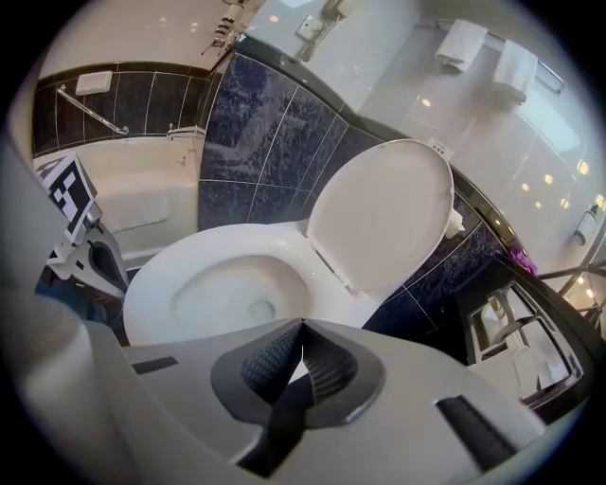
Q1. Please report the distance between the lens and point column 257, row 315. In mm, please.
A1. Approx. 438 millimetres.

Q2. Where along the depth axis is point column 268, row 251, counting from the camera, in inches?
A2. Approx. 15.5 inches.

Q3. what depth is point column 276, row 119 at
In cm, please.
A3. Approx. 39.4 centimetres.

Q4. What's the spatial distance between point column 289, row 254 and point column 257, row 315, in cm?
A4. Approx. 23.8 centimetres.

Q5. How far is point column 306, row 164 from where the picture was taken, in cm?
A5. Approx. 62.7 centimetres.

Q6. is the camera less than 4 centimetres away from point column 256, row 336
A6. No.

